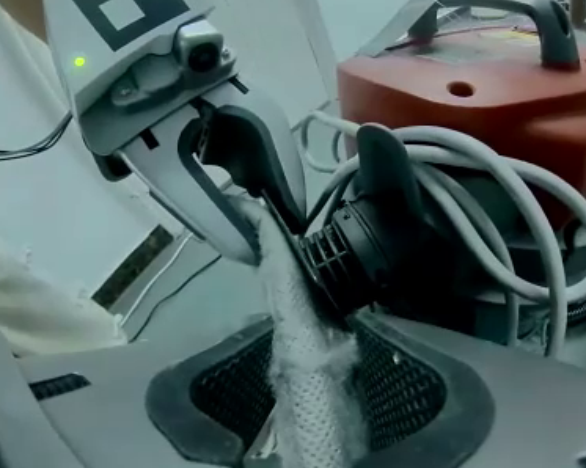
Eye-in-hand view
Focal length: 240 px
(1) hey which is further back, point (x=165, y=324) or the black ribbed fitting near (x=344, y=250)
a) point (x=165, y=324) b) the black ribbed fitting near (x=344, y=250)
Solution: a)
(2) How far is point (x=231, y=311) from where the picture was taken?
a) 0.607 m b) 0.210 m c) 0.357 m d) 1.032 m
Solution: a)
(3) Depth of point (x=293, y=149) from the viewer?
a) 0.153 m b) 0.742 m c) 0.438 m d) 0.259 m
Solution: a)
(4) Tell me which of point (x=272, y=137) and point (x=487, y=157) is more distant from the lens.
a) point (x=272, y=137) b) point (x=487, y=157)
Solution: a)
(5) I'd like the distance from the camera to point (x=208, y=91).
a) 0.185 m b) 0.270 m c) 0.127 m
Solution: c)
